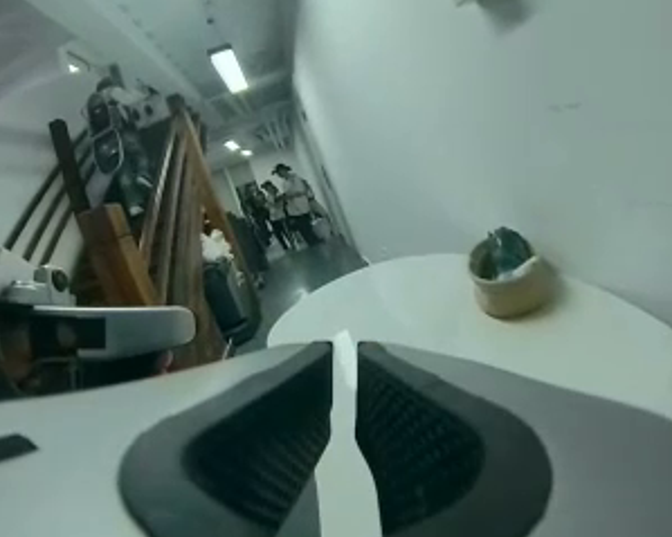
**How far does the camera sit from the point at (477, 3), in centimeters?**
Somewhere near 45.7 centimeters.

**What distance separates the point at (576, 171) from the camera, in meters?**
Somewhere near 0.456 meters.

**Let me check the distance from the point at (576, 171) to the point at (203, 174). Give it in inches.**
Roughly 129.9 inches in a straight line.

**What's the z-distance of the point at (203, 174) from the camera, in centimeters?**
That's 316.7 centimeters.

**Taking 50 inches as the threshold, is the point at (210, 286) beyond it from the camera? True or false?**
true

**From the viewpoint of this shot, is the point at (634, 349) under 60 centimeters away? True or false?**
true

